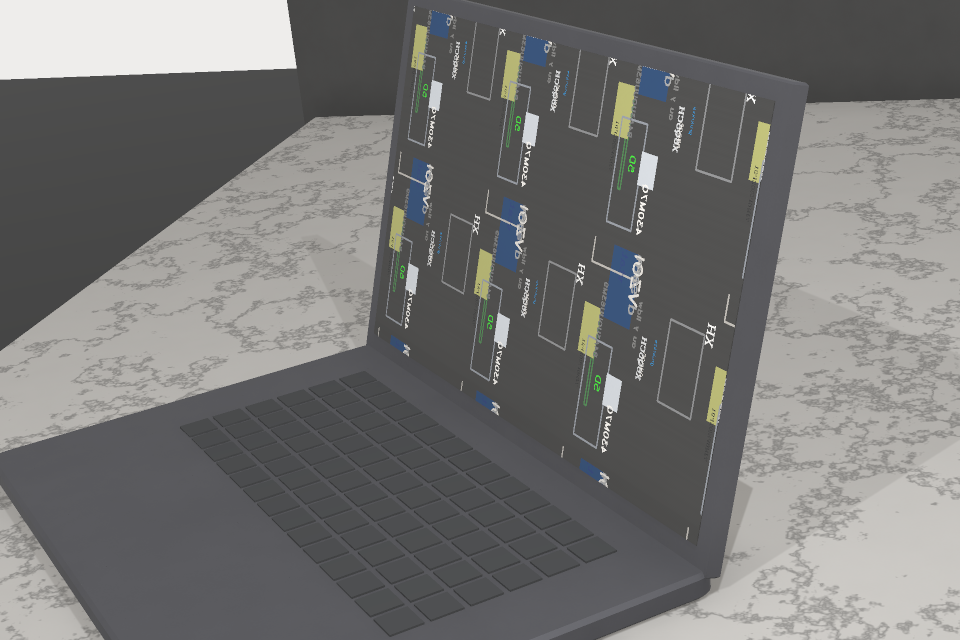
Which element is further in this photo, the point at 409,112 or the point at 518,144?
the point at 409,112

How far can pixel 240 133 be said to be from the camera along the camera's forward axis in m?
4.606

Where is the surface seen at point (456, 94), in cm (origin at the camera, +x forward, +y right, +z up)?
(90.1, -1.3, 12.1)

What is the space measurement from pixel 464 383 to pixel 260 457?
11.5cm

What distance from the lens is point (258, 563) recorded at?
0.761 meters

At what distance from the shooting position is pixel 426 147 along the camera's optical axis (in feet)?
3.053

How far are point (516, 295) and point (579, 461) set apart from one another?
0.322 ft

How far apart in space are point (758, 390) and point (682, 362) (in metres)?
0.194

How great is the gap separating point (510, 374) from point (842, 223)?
385 millimetres

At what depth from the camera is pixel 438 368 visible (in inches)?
36.17

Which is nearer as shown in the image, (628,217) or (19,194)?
(628,217)

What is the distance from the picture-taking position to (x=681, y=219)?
0.726 meters

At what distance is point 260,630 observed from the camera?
70.7 centimetres

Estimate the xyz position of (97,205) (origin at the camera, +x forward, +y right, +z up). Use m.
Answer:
(4.090, -0.928, 0.278)

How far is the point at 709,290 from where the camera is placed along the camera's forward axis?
70.9 centimetres

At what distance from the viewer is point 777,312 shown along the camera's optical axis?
3.310 feet

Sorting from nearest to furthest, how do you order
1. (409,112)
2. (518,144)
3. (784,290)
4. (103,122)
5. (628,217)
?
(628,217), (518,144), (409,112), (784,290), (103,122)

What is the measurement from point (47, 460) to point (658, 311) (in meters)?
0.350

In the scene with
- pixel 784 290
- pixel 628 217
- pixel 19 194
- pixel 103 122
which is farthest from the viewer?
pixel 103 122

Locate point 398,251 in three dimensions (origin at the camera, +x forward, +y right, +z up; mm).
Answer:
(960, -46, 39)

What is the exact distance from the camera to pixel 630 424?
0.760 metres

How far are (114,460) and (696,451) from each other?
328 mm

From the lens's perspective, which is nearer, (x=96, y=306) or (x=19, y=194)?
(x=96, y=306)
